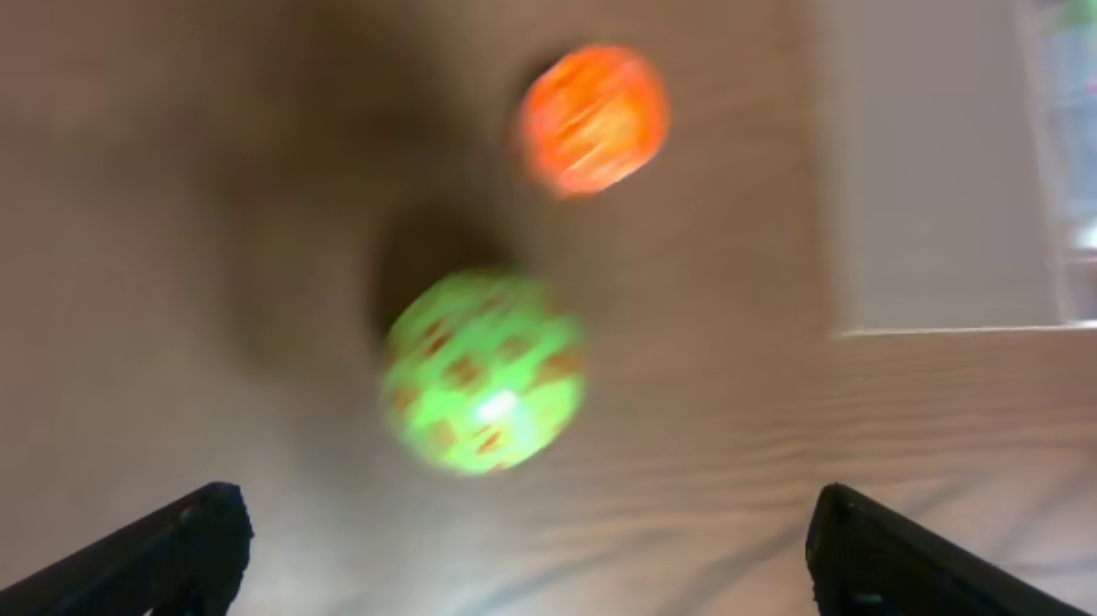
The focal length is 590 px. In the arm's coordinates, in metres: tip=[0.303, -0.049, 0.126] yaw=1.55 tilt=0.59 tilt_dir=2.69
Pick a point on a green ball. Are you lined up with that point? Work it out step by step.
Green ball: at (483, 372)
Going straight down, the gripper lands at: (439, 443)
Offset right in the image ≈ 0.011 m
Offset up in the image ≈ 0.021 m
Image right, in the arm's axes = (cos(yaw), sin(yaw)) = (cos(1.55), sin(1.55)) = (0.021, 1.000)
Image up, in the arm's axes = (-sin(yaw), cos(yaw)) = (-1.000, 0.021)
Move = offset right × image right + offset up × image up = 0.011 × (0.021, 1.000) + 0.021 × (-1.000, 0.021) = (-0.021, 0.011) m
New position = tip + move = (0.303, -0.049) + (-0.021, 0.011) = (0.282, -0.038) m
Length of the move = √((-0.021)² + 0.011²) = 0.024 m
Lined up (within 0.02 m)? 0.024 ≥ 0.02, so no
